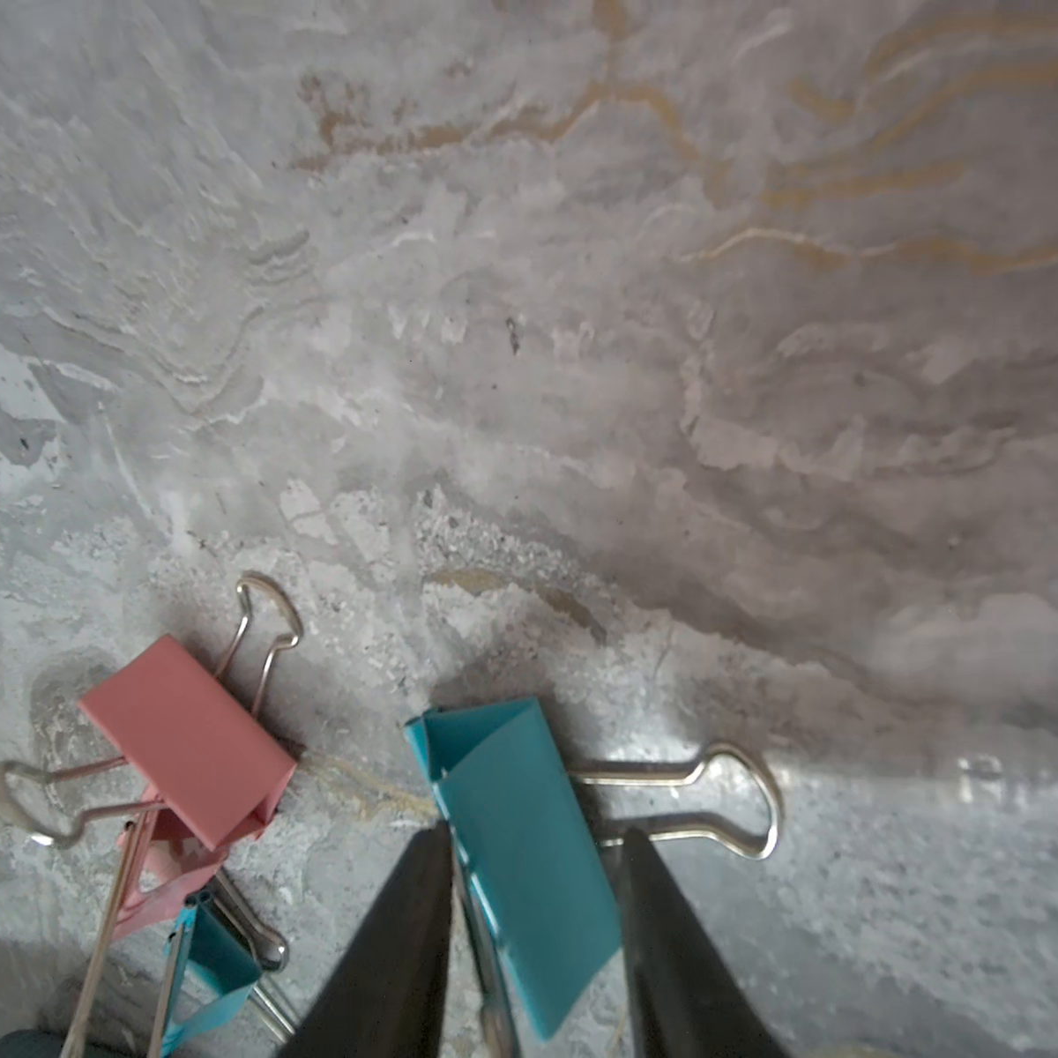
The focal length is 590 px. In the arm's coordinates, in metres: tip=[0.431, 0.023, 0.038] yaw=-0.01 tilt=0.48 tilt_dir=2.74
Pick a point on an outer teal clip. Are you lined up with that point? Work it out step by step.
Outer teal clip: pixel (518, 881)
Where the gripper would land: (583, 783)
Gap right in the image ~ -0.006 m
Gap up in the image ~ -0.011 m
Image right, in the arm's axes = (cos(yaw), sin(yaw)) = (cos(-0.01), sin(-0.01)) = (1.000, -0.010)
Image up, in the arm's axes = (-sin(yaw), cos(yaw)) = (0.010, 1.000)
Move = gap right * image right + gap up * image up = -0.006 * (1.000, -0.010) + (-0.011) * (0.010, 1.000) = (-0.006, -0.011) m
Goal = tip + move = (0.431, 0.023) + (-0.006, -0.011) = (0.425, 0.012) m
Distance to move = sqrt((-0.006)**2 + (-0.011)**2) = 0.013 m
Lined up (within 0.02 m)? 0.013 < 0.02, so yes
